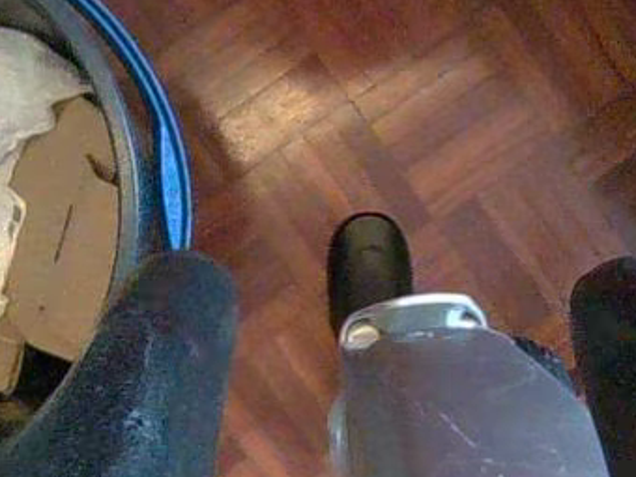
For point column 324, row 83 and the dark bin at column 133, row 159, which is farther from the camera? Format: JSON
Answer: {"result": "point column 324, row 83"}
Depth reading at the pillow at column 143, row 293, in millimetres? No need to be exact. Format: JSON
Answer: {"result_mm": null}
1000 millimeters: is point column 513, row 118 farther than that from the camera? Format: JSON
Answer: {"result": false}
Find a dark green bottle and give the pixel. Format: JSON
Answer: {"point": null}
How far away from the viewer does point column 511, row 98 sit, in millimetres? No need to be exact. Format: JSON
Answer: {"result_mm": 640}
